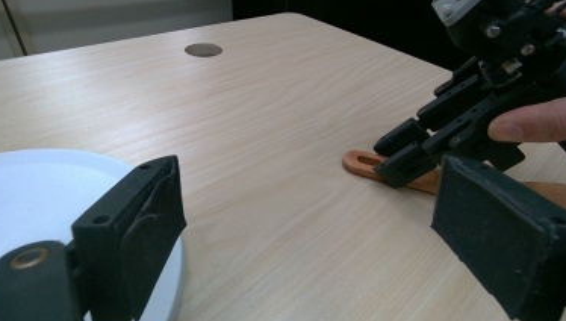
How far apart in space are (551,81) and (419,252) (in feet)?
0.38

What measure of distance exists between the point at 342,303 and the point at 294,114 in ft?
0.61

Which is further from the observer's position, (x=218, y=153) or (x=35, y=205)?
(x=218, y=153)

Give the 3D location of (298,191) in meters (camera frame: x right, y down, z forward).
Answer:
(0.011, 0.022, 0.237)

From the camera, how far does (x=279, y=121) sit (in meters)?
0.30

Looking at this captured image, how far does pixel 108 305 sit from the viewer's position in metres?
0.07

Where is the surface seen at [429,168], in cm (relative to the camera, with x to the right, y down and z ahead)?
(10.0, 0.6, 22.7)

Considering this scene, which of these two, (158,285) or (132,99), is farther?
(132,99)

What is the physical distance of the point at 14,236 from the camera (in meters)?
0.18

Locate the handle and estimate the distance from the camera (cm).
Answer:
[359, 159], 26.4 cm

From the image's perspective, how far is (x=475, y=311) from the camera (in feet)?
0.59

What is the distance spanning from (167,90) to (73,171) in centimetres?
14.0

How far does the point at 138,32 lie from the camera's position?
4.601 ft

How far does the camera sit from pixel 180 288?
0.17m

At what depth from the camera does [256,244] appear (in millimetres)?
199

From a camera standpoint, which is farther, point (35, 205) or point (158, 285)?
point (35, 205)

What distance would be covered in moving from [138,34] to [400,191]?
1.49m

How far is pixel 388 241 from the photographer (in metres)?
0.21
